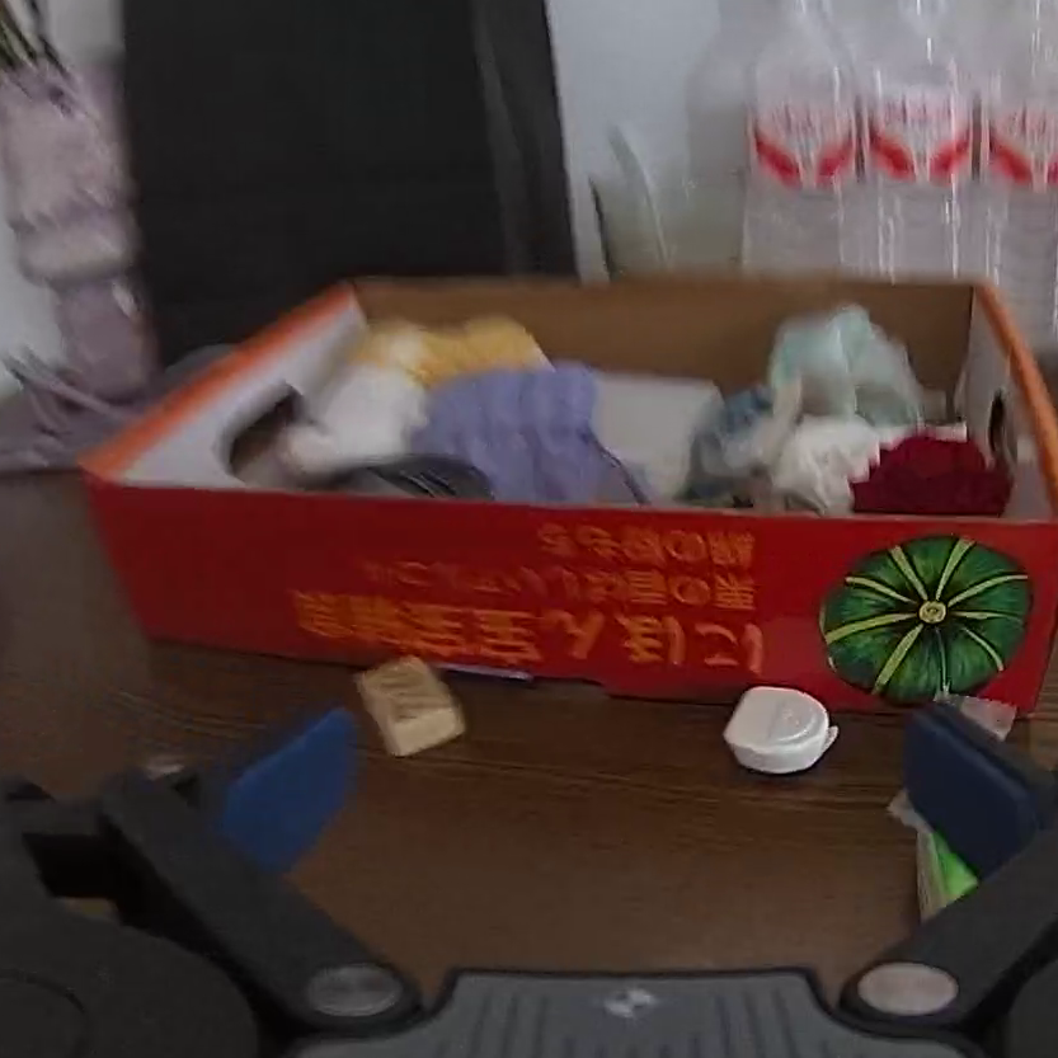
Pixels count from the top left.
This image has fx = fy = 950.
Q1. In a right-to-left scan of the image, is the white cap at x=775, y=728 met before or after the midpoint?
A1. before

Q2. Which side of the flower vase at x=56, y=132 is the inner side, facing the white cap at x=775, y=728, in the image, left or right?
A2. right

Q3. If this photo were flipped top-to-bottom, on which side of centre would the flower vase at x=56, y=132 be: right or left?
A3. left

